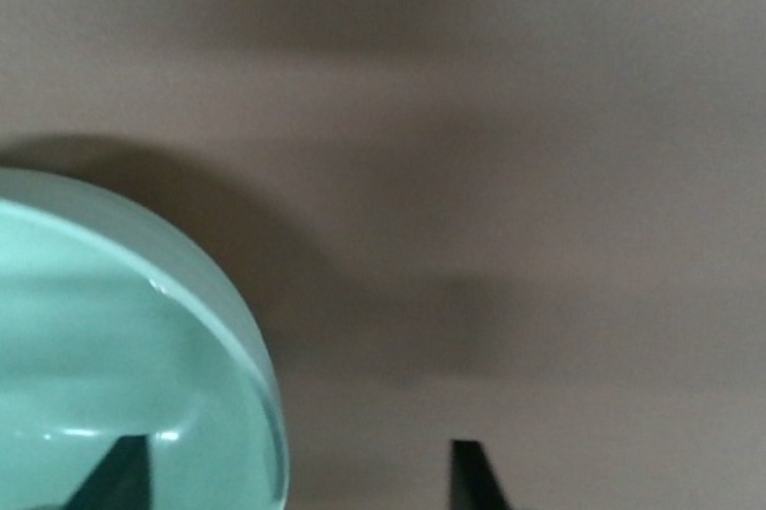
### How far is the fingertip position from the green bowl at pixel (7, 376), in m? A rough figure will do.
0.09 metres

